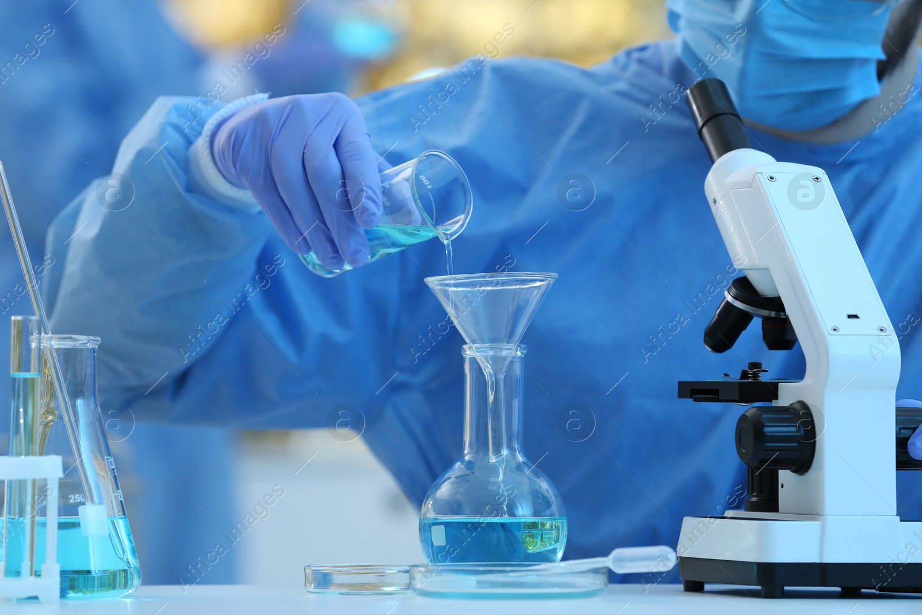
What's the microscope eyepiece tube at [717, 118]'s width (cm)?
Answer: 2.3
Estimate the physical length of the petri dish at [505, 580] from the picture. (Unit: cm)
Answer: 8.6
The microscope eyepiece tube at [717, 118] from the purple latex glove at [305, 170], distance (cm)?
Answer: 24.1
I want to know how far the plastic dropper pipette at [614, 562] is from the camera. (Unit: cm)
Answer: 57.6
